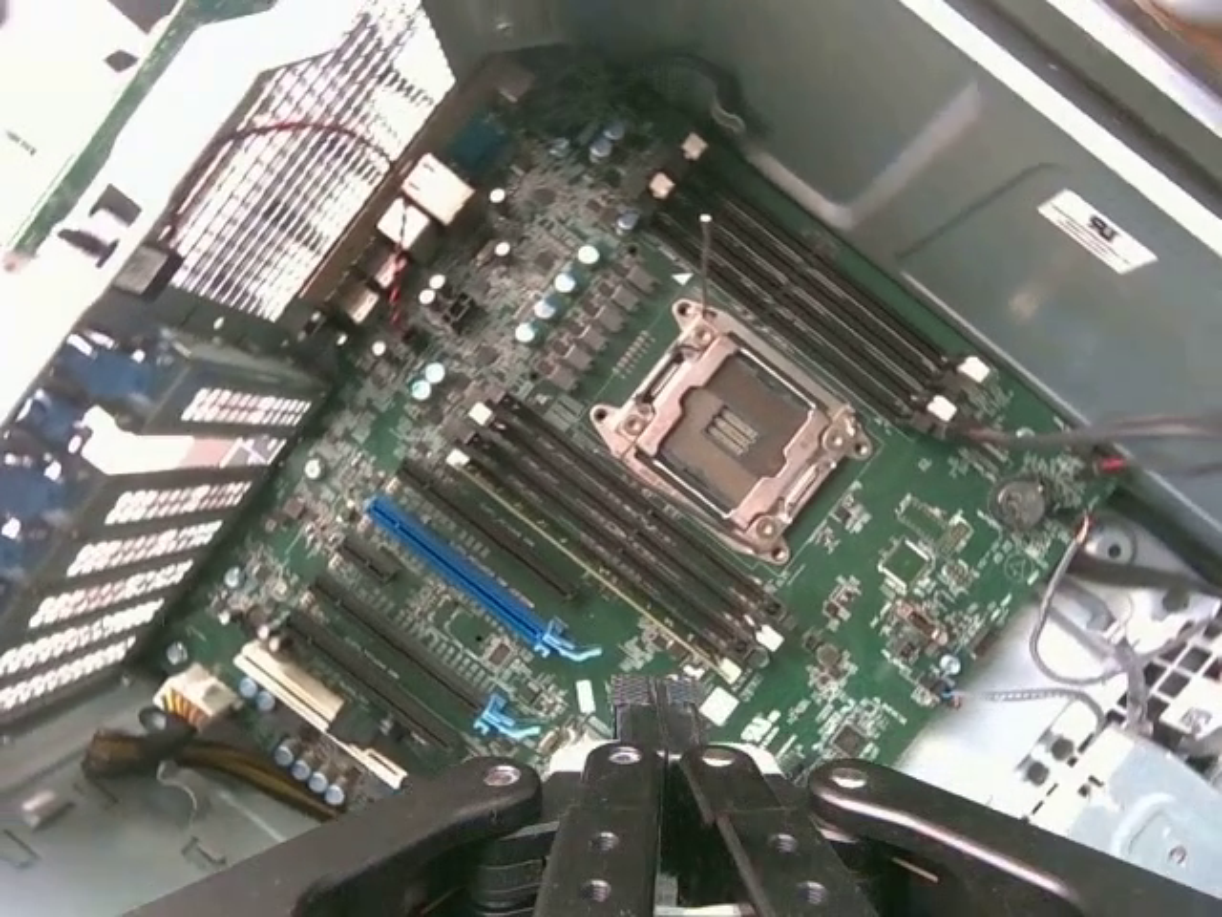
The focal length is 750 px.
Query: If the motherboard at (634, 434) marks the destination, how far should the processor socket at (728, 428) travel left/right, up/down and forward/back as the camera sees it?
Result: left 0.040 metres / down 0.003 metres / back 0.005 metres
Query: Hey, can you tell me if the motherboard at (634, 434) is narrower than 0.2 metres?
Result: nope
